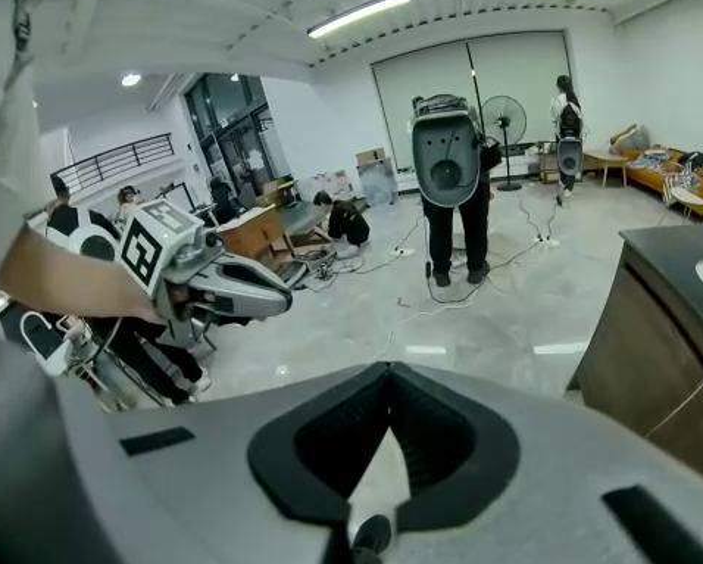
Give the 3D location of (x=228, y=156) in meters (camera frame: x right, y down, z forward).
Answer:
(-3.815, -3.589, 5.782)

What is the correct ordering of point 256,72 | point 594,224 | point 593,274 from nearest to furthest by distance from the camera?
1. point 593,274
2. point 594,224
3. point 256,72

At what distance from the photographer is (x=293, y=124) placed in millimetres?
4136

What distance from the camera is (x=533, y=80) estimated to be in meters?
1.97

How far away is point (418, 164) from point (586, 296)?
1.35 metres

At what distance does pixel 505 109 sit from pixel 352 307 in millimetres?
3421

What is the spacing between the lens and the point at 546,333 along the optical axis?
941mm

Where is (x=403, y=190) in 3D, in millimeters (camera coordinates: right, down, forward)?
(1018, -1823, 4118)

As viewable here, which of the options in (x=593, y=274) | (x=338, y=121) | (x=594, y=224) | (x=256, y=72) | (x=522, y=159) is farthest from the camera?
(x=338, y=121)

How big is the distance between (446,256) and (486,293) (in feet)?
1.25

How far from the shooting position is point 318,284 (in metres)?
2.22

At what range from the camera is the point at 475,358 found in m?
1.03

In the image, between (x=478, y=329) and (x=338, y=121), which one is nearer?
(x=478, y=329)

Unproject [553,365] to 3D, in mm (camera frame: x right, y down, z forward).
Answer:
(952, 448, 799)

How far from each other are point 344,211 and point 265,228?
951 mm

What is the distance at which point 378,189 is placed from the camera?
3.79m

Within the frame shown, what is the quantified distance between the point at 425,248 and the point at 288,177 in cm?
457.0

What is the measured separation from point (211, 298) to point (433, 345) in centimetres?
120.9

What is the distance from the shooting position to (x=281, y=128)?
14.083 ft

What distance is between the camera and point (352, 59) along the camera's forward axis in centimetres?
292.3

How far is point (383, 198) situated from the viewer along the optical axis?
386.1 centimetres

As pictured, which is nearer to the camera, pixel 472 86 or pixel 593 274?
pixel 593 274
